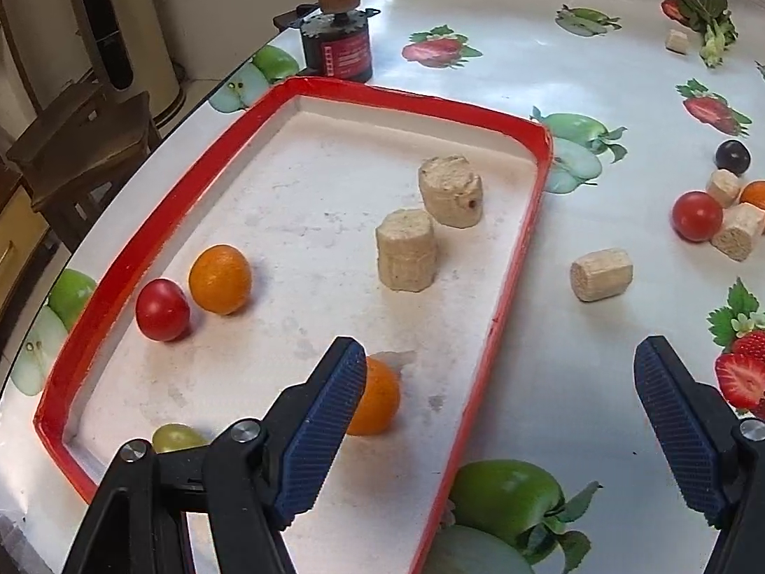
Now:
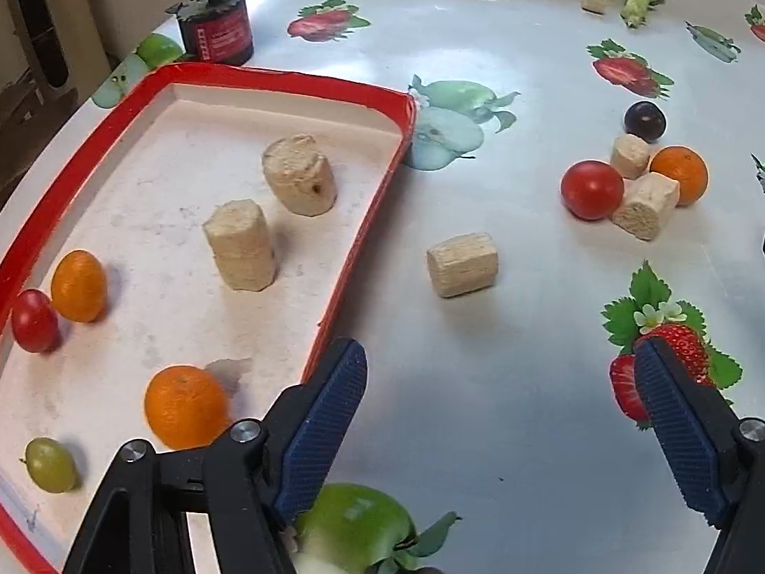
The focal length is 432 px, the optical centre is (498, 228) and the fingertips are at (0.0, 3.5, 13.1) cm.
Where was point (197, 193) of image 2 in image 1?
[342, 200]
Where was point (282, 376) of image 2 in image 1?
[444, 368]
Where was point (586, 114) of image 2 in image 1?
[683, 149]
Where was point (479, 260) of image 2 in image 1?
[618, 270]
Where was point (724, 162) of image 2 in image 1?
out of view
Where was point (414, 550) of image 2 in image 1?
[562, 516]
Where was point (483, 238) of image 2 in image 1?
[620, 253]
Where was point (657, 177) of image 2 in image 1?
[750, 207]
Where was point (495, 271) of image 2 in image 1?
[629, 280]
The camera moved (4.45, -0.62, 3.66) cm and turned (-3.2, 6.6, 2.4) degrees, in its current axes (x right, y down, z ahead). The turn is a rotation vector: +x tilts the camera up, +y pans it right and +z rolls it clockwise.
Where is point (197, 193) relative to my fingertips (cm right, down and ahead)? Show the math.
Match in image 1: (342, 200)
Lens distortion: too large to triangulate
Depth ≈ 19.8 cm
Right of the camera ≈ -16.8 cm
Down from the camera ≈ -1.9 cm
From the fingertips = (right, down, depth) − fingertips = (-16.8, -1.9, 19.8) − (0.0, 3.5, 13.1) = (-16.8, -5.4, 6.7) cm
Is that point where the fingertips would close? no
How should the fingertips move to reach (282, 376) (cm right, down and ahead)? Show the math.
Match in image 1: (444, 368)
Lens distortion: too large to triangulate
Depth ≈ 15.4 cm
Right of the camera ≈ -8.9 cm
Down from the camera ≈ 6.1 cm
From the fingertips = (right, down, depth) − fingertips = (-8.9, 6.1, 15.4) − (0.0, 3.5, 13.1) = (-8.9, 2.6, 2.3) cm
Is that point where the fingertips would close? no
